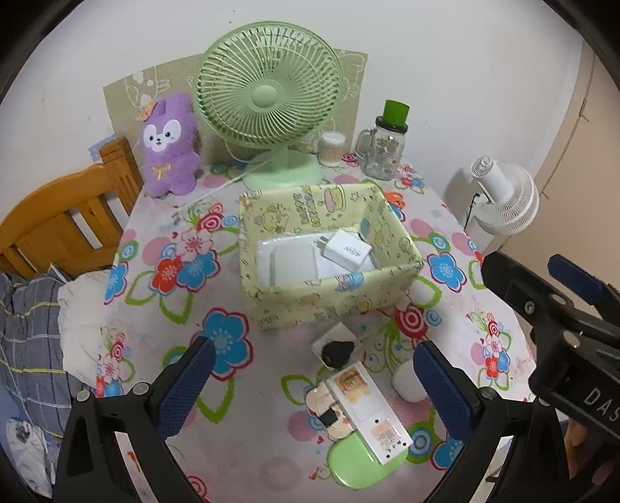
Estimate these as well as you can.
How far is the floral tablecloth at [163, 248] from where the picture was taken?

~13.9 inches

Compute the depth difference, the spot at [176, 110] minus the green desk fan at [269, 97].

~3.4 inches

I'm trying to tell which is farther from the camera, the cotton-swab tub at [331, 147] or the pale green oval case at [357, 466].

the cotton-swab tub

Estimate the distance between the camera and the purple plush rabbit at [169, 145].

~14.0 inches

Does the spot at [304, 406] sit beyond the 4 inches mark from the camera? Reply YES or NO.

YES

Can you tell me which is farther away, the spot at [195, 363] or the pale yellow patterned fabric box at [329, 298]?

the pale yellow patterned fabric box at [329, 298]

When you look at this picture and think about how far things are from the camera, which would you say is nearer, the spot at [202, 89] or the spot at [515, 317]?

the spot at [202, 89]

